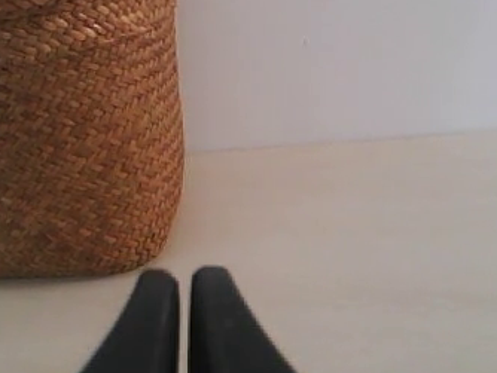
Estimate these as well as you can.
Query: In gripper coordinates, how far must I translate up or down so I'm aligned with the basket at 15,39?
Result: 3.5 cm down
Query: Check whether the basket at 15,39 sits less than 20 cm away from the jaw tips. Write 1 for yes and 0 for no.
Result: 0
